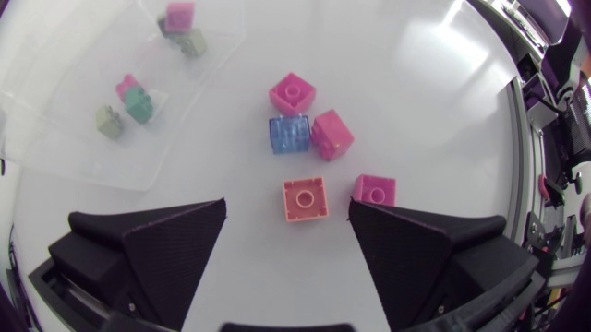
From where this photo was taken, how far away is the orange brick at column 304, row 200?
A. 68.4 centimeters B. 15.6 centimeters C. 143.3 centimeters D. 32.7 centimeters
B. 15.6 centimeters
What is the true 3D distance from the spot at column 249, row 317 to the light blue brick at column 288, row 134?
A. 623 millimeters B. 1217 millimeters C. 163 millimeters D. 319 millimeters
C. 163 millimeters
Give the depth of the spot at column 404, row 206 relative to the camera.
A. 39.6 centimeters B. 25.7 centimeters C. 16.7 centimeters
C. 16.7 centimeters
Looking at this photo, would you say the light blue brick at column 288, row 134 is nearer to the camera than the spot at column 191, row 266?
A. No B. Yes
A. No
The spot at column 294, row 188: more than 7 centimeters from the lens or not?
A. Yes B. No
A. Yes
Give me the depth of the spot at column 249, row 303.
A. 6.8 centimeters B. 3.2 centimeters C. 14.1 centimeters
C. 14.1 centimeters
